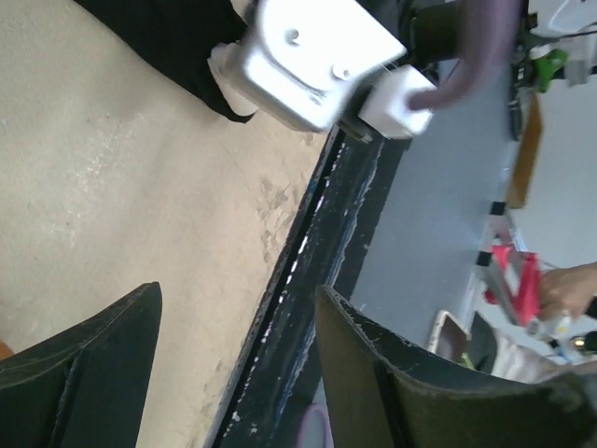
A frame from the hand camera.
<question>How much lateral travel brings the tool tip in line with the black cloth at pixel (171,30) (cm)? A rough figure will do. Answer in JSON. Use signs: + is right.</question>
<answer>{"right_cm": -5}</answer>
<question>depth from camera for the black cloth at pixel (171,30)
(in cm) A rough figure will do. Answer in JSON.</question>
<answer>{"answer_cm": 26}</answer>
